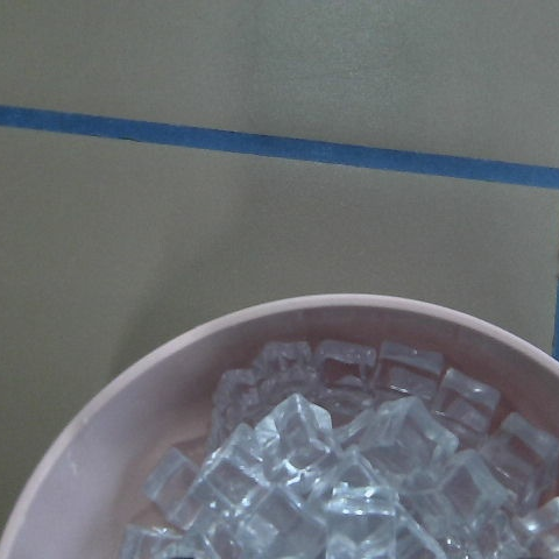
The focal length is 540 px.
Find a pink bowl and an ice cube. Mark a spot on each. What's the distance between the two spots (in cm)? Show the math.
Pink bowl: pixel (76, 506), depth: about 17.5 cm
Ice cube: pixel (521, 453), depth: about 19.1 cm
Gap in the image plane: about 15.1 cm
Depth gap = 19.1 - 17.5 = 1.6 cm
Distance = sqrt(gap in the image plane^2 + depth gap^2) = sqrt(15.1^2 + 1.6^2) = 15.2 cm
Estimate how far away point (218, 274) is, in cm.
25.0
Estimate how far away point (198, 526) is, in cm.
19.3
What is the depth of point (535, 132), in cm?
25.5
